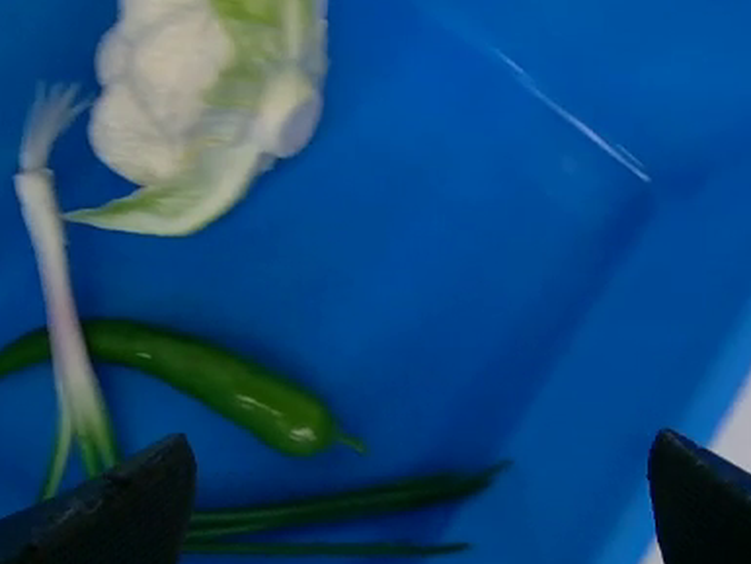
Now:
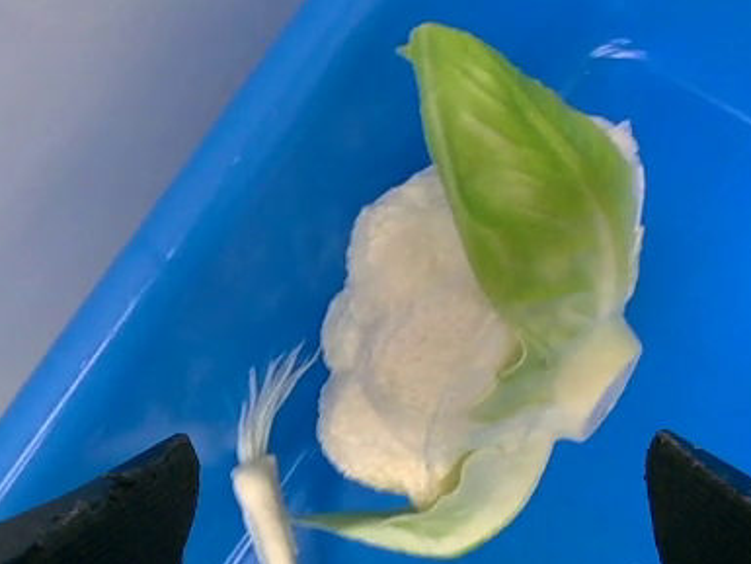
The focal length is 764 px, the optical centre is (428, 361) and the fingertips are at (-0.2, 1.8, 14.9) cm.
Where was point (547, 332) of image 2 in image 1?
[252, 49]
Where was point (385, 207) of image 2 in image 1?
out of view
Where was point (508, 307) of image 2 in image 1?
[228, 21]
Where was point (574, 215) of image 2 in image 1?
out of view
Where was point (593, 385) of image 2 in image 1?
[284, 105]
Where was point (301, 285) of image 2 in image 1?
[82, 23]
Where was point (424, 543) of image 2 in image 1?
[163, 224]
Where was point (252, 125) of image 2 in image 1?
out of view
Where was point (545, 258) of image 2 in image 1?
out of view
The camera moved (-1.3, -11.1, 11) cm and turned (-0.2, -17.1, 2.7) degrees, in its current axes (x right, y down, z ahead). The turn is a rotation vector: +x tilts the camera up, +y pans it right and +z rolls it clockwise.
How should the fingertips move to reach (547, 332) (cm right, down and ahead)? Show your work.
Same point in image 1: (252, 49)
Lens distortion: small
With the camera's turn undone = (252, 49) rotated by (0.2, 17.1, -2.7) degrees = (469, 57)
Parallax in y = 57 - 332 = -275 px
Pixels from centre = 57 - 361 = -304 px
Depth = (focal length × move down - pixels from centre × move ahead) / parallax = (764 × (-11.1) - (-304) × 11) / (-275) = (-8480.4 - (-3344)) / (-275) = -5136.4 / (-275) = 18.7 cm
Right of the camera = (x - centre x) × depth / focal length = (547 - 428) × 18.7 / 764 = 2.9 cm
Down from the camera = (y - centre y) × depth / focal length = (332 - 361) × 18.7 / 764 = -0.7 cm
From the fingertips = (right, down, depth) - fingertips = (2.9, -0.7, 18.7) - (-0.2, 1.8, 14.9) = (3.1, -2.5, 3.8) cm
Would closing now pinch that exact spot? no
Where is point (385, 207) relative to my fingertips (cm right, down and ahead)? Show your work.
Same point in image 1: out of view, so can't triangulate
Depth ≈ 20.1 cm
Right of the camera = (x - centre x) × depth / focal length = (385 - 428) × 20.1 / 764 = -1.1 cm
Down from the camera = (y - centre y) × depth / focal length = (207 - 361) × 20.1 / 764 = -4.1 cm
From the fingertips = (right, down, depth) - fingertips = (-1.1, -4.1, 20.1) - (-0.2, 1.8, 14.9) = (-0.9, -5.9, 5.2) cm
Would closing now pinch that exact spot? no
